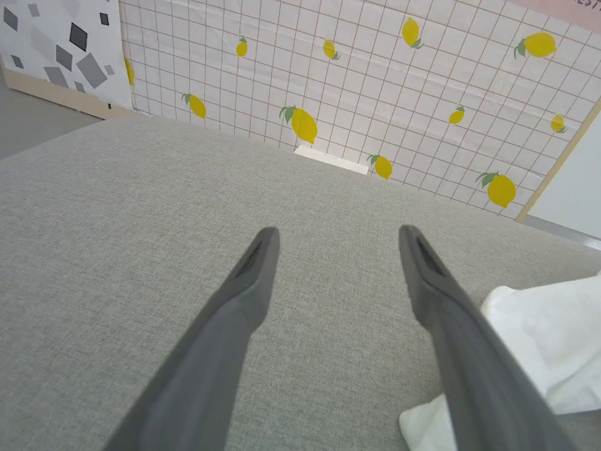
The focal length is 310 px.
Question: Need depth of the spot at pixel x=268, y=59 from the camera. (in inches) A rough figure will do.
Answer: 32 inches.

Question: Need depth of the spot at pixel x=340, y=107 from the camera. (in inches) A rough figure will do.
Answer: 32 inches.

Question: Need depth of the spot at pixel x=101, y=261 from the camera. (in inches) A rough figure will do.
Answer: 8 inches.

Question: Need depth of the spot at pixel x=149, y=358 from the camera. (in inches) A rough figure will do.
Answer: 7 inches.

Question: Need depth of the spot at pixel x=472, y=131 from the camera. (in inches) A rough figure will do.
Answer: 29 inches.

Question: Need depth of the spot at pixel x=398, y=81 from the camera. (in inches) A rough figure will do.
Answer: 29 inches.

